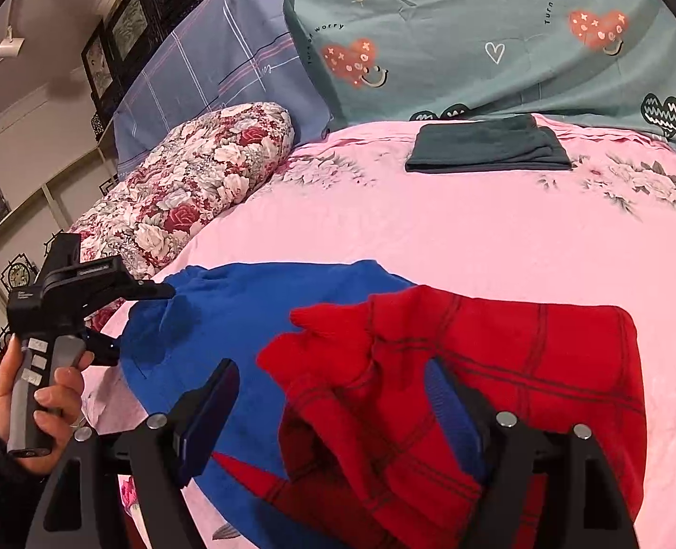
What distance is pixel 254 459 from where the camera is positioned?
5.07 inches

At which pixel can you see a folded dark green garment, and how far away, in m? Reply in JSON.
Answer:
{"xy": [489, 145], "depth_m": 0.375}

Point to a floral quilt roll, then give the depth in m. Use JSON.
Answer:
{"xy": [196, 175], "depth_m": 0.539}

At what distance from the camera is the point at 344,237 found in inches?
13.37

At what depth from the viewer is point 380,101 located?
0.62 meters

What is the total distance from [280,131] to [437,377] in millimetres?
724

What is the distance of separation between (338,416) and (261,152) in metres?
0.65

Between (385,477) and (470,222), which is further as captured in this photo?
(470,222)

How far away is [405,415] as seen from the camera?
12.6cm

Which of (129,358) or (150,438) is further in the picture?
(129,358)

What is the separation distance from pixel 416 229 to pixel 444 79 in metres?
0.46

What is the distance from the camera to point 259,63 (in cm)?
65.8

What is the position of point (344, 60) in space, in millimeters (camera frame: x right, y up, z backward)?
(19, 527, -573)

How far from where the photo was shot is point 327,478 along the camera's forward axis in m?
0.11

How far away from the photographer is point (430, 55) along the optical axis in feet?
1.56

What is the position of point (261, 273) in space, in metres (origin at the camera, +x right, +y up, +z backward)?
(-0.074, 0.001, -0.274)

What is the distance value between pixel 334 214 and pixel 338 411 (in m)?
0.31

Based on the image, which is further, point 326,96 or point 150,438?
point 326,96

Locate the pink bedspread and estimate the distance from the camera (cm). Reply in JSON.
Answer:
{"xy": [432, 232], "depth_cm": 29.0}

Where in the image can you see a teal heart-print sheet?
(480, 38)

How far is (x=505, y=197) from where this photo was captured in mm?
295
